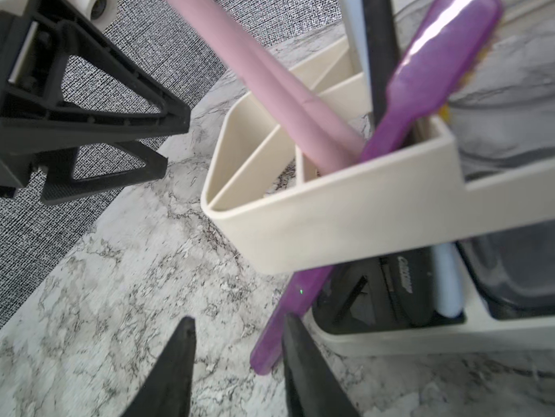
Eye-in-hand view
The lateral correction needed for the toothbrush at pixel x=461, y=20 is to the right.
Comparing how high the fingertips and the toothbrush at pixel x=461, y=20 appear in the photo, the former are lower.
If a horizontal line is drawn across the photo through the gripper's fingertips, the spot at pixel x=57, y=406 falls below it.
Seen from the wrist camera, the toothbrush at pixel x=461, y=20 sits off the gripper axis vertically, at 90 mm up.
